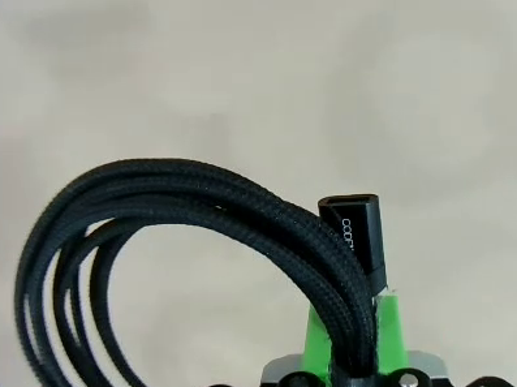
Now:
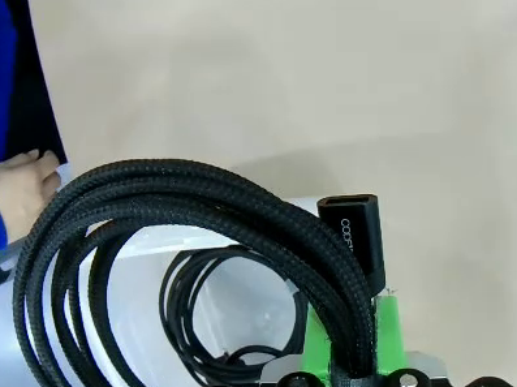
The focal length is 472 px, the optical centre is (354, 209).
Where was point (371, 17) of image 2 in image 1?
[260, 329]
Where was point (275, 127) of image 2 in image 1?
out of view
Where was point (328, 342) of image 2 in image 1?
on the gripper
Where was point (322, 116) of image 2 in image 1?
out of view
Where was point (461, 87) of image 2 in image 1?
hidden
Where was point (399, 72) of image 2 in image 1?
hidden
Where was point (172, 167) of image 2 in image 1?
on the gripper
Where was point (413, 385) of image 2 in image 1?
on the gripper
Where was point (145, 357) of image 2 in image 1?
out of view
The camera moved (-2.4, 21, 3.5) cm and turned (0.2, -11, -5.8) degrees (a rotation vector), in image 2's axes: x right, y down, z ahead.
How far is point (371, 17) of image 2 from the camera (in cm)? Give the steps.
In image 1: (260, 329)
Lens distortion: too large to triangulate
Depth: about 29.8 cm
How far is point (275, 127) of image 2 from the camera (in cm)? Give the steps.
In image 1: out of view, so can't triangulate
Depth: about 33.4 cm
